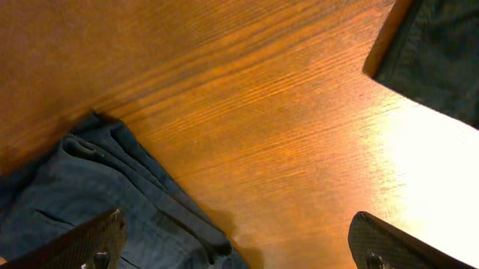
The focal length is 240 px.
Query: What's the straight-line gap from fingertip to the navy cloth seen at (99, 175), in cm? Round it. Digits only.
Result: 22
